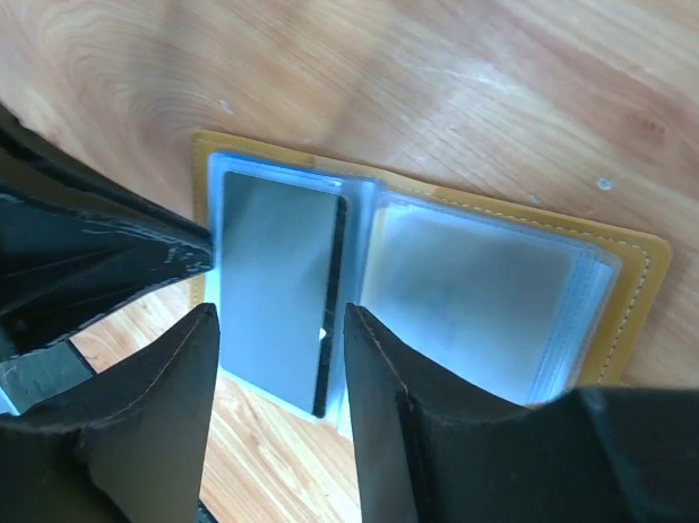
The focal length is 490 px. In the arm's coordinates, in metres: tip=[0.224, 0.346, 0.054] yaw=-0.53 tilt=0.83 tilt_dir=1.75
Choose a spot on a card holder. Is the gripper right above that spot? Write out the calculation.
Card holder: pixel (506, 285)
Spot straight below the gripper: (315, 287)
Gap right in the image ≈ 0.062 m
Gap up in the image ≈ 0.012 m
Image right, in the arm's axes = (cos(yaw), sin(yaw)) = (cos(-0.53), sin(-0.53)) = (0.863, -0.506)
Image up, in the arm's axes = (-sin(yaw), cos(yaw)) = (0.506, 0.863)
Move = gap right × image right + gap up × image up = 0.062 × (0.863, -0.506) + 0.012 × (0.506, 0.863) = (0.060, -0.021) m
Goal = tip + move = (0.224, 0.346) + (0.060, -0.021) = (0.284, 0.325) m
Length of the move = √(0.060² + (-0.021)²) = 0.064 m
Lined up (within 0.02 m)? 0.064 ≥ 0.02, so no
